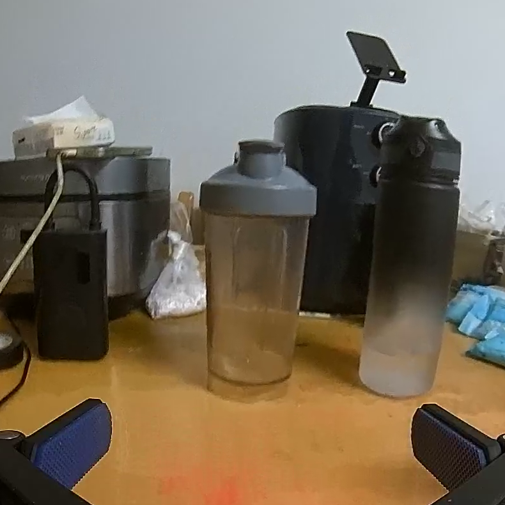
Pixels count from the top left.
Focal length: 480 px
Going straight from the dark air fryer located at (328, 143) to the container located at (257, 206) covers 318mm.
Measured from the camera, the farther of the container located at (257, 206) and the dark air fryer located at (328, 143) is the dark air fryer.
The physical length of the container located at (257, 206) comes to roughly 207mm.
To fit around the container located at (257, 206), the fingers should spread 78mm.
